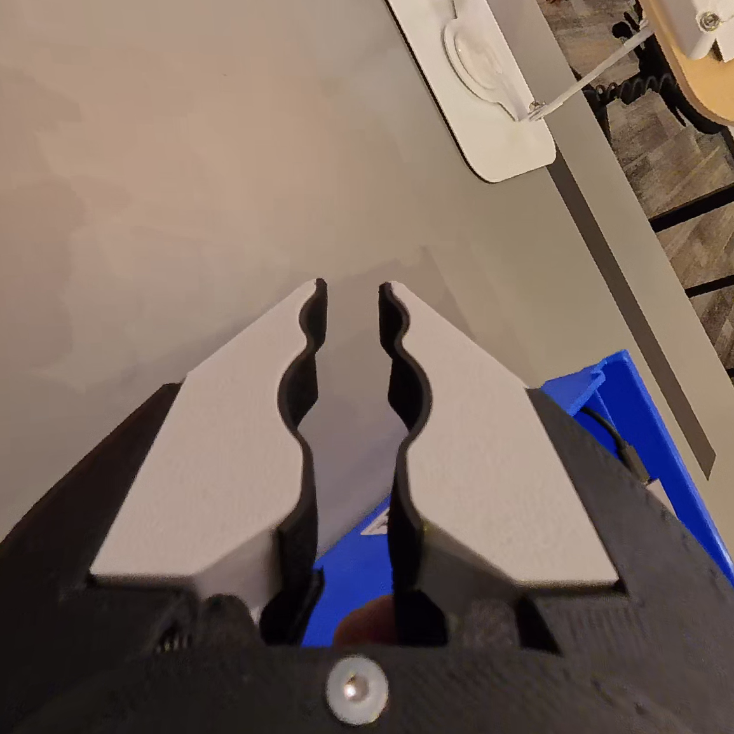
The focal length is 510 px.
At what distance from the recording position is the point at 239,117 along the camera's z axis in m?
0.296

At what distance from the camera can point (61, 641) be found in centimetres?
5.8

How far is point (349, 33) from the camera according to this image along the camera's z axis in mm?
378

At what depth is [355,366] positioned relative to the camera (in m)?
0.308

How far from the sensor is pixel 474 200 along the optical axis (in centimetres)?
42.6

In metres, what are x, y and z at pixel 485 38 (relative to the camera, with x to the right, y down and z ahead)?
(0.117, -0.327, 0.490)

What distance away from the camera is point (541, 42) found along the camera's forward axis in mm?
586

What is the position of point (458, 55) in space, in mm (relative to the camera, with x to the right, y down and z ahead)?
(82, -284, 449)

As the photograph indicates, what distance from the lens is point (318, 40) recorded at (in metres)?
0.354

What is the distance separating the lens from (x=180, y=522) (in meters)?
0.070

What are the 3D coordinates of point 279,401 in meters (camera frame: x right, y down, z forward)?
(-0.016, 0.006, 0.090)

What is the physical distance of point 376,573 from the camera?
21.1 cm
